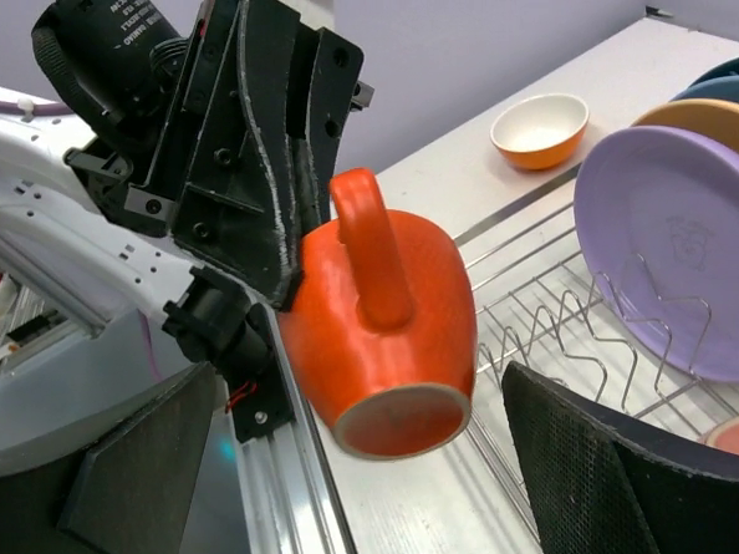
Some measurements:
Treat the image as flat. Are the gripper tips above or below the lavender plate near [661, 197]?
below
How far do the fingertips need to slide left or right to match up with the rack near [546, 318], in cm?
18.8 cm to the right
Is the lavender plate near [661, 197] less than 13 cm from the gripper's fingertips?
no
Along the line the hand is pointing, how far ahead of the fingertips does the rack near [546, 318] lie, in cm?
~21.8 cm
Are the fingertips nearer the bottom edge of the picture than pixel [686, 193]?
yes
